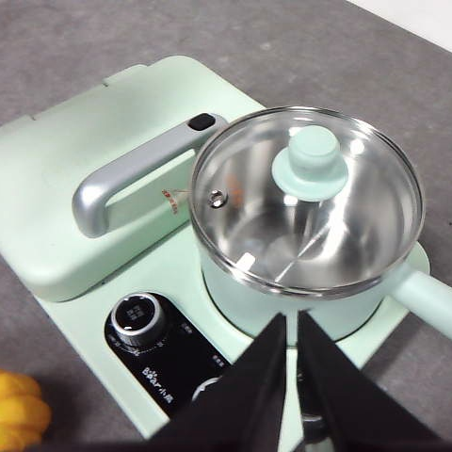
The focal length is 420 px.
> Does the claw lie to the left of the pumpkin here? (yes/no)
no
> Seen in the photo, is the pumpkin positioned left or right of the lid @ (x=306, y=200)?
left
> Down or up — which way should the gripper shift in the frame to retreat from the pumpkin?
up
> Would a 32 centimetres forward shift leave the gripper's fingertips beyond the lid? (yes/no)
yes
